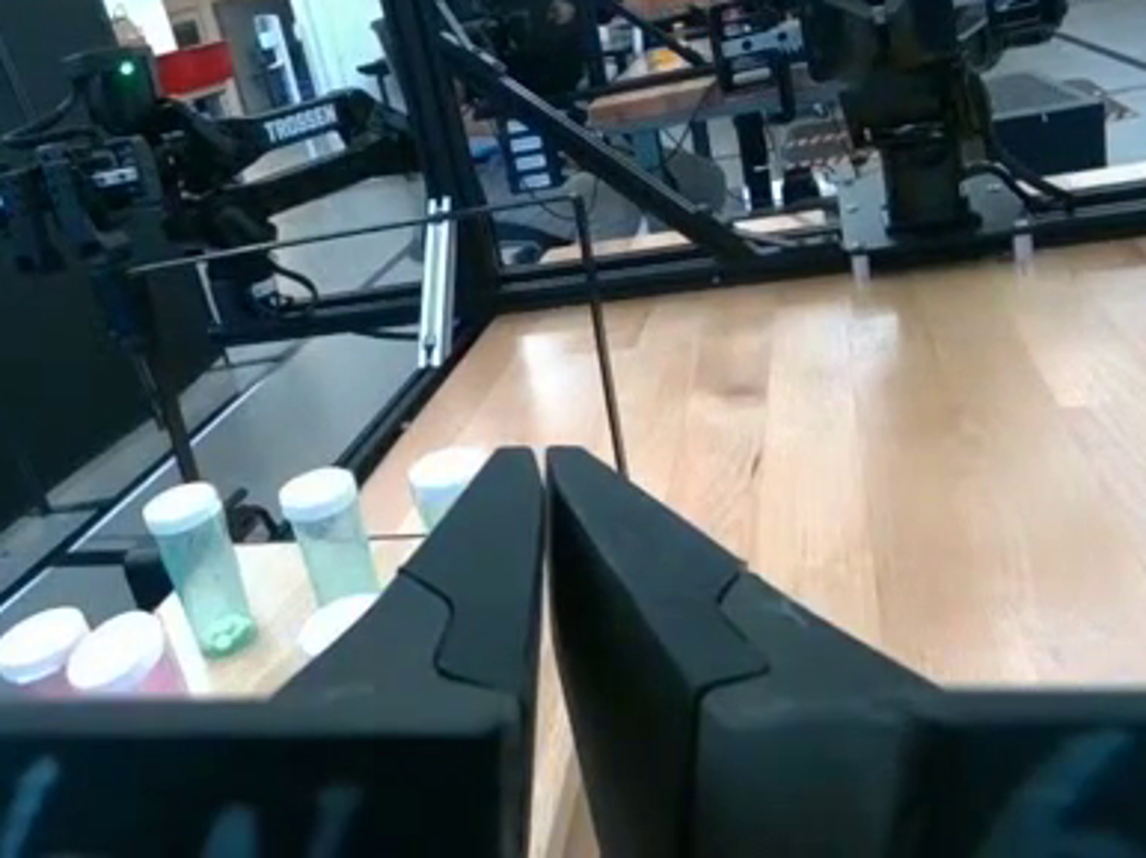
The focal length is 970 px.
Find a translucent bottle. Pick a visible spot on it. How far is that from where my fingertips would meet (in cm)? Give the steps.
Where the fingertips would meet: pixel (560, 490), depth ≈ 10.9 cm
Translucent bottle: pixel (182, 515), depth ≈ 35.5 cm
Ahead = object depth - fingertip depth = 35.5 - 10.9 = 24.6 cm
Right of the fingertips ≈ -11.5 cm
Down from the fingertips ≈ 5.1 cm
Straight-line distance = √(ahead² + right² + down²) = √(24.6² + (-11.5)² + 5.1²) = 27.6 cm
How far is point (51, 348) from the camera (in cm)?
322.8
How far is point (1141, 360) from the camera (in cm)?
49.6
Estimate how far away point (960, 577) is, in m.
0.376
